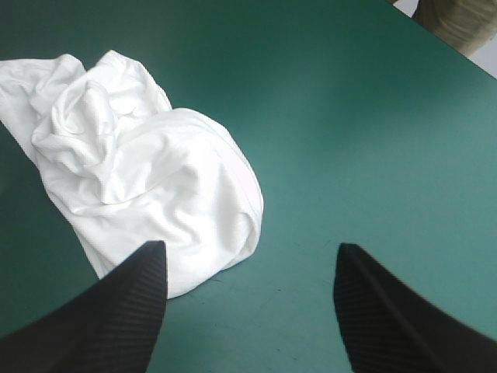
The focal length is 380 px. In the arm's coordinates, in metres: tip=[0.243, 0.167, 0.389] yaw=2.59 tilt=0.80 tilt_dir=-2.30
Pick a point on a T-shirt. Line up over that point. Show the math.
T-shirt: at (148, 179)
Spot straight below the gripper: (193, 317)
Gap right in the picture ~ -0.058 m
Gap up in the picture ~ 0.129 m
Picture right, in the arm's axes = (cos(yaw), sin(yaw)) = (cos(2.59), sin(2.59)) = (-0.852, 0.524)
Picture up, in the arm's axes = (-sin(yaw), cos(yaw)) = (-0.524, -0.852)
Move = gap right * picture right + gap up * picture up = -0.058 * (-0.852, 0.524) + 0.129 * (-0.524, -0.852) = (-0.018, -0.140) m
Target = tip + move = (0.243, 0.167) + (-0.018, -0.140) = (0.225, 0.027) m
Distance to move = sqrt((-0.018)**2 + (-0.140)**2) = 0.141 m
Lined up before moving (within 0.02 m)? 0.141 >= 0.02, so no
